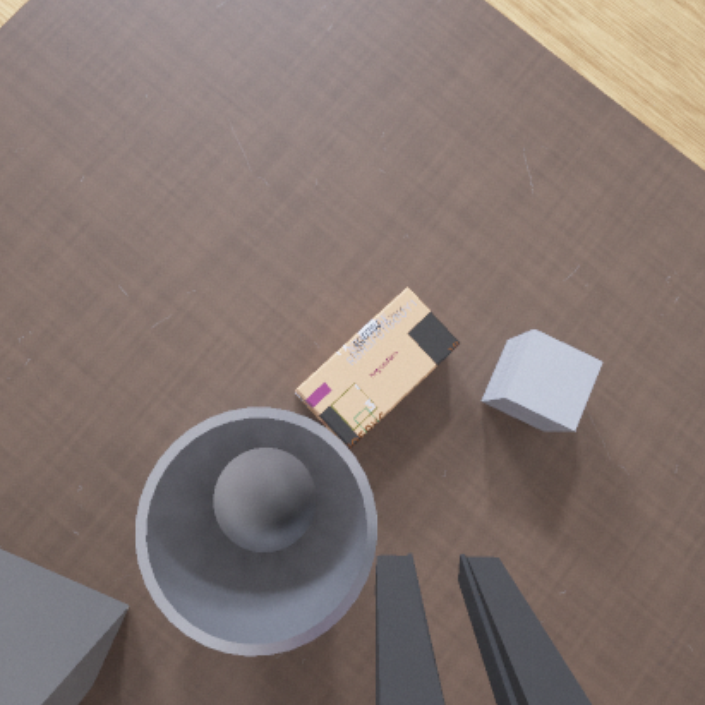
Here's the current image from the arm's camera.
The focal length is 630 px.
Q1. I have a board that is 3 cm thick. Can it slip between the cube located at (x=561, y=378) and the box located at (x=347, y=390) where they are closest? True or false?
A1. False

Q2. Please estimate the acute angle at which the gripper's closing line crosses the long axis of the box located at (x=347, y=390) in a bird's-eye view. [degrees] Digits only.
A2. 44

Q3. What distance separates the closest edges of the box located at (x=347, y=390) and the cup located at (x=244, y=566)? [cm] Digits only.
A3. 1

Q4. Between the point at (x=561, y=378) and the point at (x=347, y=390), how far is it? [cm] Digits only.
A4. 8

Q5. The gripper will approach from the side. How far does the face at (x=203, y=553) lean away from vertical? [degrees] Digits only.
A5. 7

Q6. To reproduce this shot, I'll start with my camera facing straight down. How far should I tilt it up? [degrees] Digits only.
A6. 10

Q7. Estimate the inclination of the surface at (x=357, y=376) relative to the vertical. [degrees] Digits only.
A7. 90

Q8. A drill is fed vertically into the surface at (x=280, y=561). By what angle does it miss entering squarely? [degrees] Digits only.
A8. 83

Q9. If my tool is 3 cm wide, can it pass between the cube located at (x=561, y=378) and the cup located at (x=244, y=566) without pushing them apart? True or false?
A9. True

